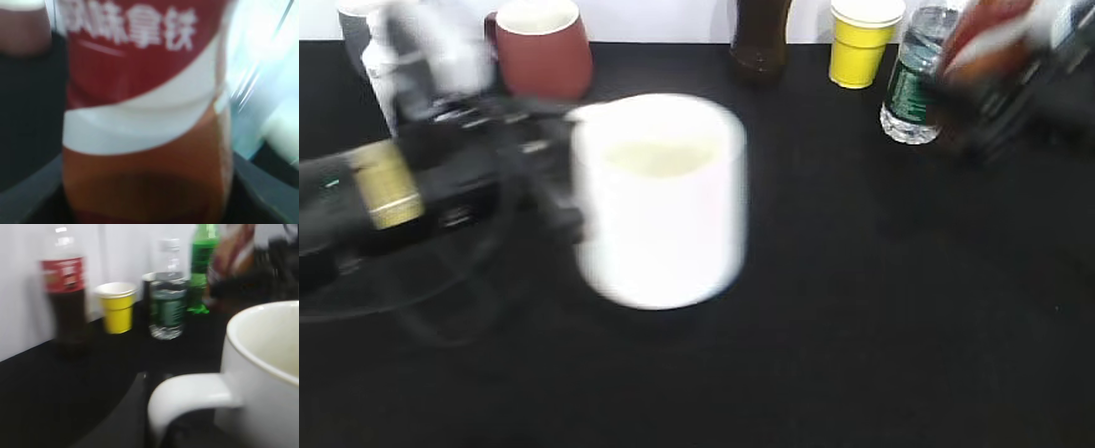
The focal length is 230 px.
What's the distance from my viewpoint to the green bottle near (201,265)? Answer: 0.489 m
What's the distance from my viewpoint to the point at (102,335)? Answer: 0.440 m
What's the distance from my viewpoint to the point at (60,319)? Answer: 0.345 m
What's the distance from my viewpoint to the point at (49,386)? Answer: 0.309 m
